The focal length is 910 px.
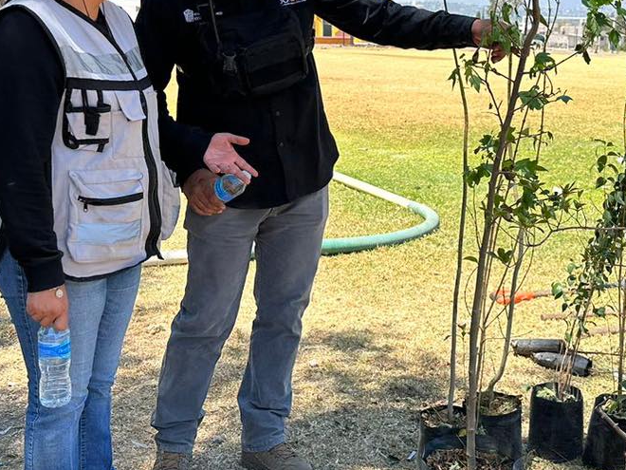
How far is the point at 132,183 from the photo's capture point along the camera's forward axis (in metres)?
2.73

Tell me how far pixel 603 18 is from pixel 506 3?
0.34 metres

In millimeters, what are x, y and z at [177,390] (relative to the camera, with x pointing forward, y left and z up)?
(3559, 502, -581)

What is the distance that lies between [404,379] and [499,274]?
2.10m

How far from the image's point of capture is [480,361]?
3.28m

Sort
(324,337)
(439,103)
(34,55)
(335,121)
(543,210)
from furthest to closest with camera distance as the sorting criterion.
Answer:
(439,103) → (335,121) → (324,337) → (543,210) → (34,55)

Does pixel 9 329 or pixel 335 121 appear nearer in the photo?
pixel 9 329

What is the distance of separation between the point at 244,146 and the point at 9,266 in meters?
0.97

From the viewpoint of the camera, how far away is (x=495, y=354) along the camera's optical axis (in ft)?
16.8

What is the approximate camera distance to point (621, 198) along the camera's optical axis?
3598 millimetres

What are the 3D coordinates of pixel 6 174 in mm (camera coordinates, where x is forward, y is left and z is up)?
(2477, 800, 164)

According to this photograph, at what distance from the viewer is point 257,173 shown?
3.25m

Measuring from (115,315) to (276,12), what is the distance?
121 cm

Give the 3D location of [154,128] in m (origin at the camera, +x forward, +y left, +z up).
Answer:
(2.81, 0.48, 0.33)

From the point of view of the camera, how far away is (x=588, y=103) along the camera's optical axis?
75.8ft

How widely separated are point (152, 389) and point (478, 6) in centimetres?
247

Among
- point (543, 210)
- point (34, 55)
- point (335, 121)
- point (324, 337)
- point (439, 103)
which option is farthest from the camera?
point (439, 103)

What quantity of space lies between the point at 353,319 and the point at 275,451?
208 centimetres

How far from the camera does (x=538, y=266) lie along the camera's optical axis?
7.16 metres

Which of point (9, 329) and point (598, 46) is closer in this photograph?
point (598, 46)

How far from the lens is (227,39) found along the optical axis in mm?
3201

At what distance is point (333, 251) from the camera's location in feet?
24.2

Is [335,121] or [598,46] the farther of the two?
[335,121]
